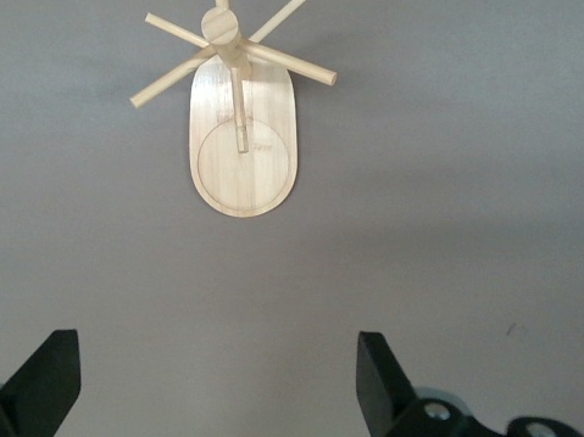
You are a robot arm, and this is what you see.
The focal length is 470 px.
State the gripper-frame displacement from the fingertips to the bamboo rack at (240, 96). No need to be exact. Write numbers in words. Three millimetres to the right, one hundred eighteen millimetres up, two hundred ninety-nine millimetres forward
